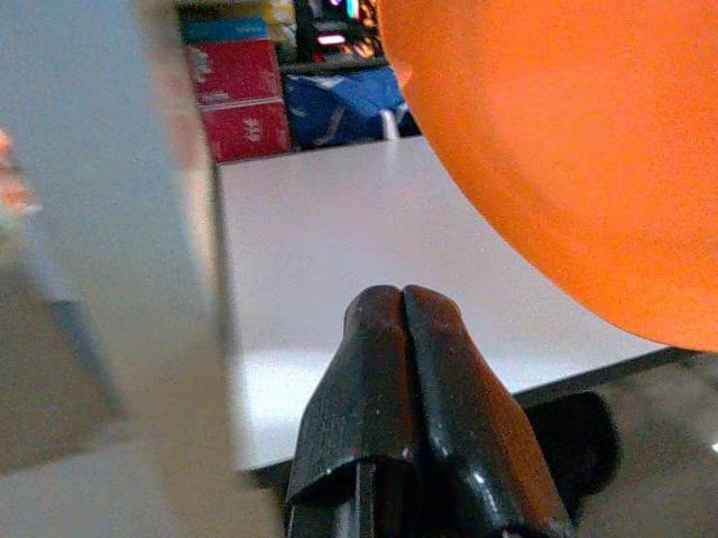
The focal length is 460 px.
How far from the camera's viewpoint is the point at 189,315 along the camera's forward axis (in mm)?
320

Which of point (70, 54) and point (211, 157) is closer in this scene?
point (70, 54)

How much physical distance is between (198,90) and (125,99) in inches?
23.48

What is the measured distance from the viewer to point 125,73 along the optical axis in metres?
0.246

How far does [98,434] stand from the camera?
1.118 feet

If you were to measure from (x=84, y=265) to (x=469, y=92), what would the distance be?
247 mm

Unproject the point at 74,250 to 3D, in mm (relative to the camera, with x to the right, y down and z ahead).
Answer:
(-176, -11, 276)

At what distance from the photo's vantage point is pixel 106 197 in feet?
0.880

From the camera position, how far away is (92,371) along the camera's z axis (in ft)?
1.034

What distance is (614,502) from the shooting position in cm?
87.0

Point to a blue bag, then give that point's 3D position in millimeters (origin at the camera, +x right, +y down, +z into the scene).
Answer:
(338, 101), at (-47, -312, 849)

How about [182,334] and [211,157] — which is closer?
[182,334]

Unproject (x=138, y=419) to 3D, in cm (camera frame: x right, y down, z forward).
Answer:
(-17.1, 11.5, 34.6)

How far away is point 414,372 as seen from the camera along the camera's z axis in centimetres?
6.9

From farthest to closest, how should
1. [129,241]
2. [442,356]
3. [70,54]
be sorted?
[129,241] → [70,54] → [442,356]

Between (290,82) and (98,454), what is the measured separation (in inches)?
28.37

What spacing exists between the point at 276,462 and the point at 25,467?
222 millimetres

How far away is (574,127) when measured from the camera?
0.551 feet
